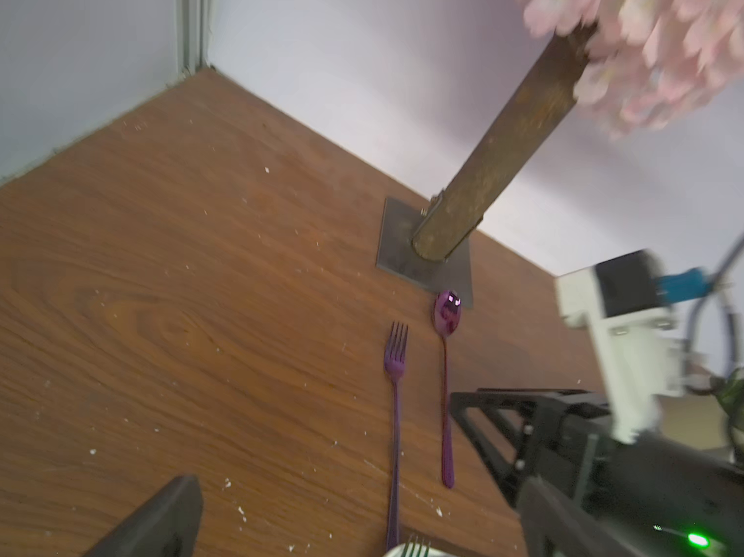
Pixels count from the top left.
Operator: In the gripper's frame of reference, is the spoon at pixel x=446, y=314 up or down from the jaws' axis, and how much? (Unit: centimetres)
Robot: 11.9 cm down.
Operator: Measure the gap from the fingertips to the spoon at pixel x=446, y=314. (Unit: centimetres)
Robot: About 34.6 cm.
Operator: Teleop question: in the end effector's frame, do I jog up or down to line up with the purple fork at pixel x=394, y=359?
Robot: Down.
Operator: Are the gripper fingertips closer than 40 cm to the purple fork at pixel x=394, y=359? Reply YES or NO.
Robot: YES.
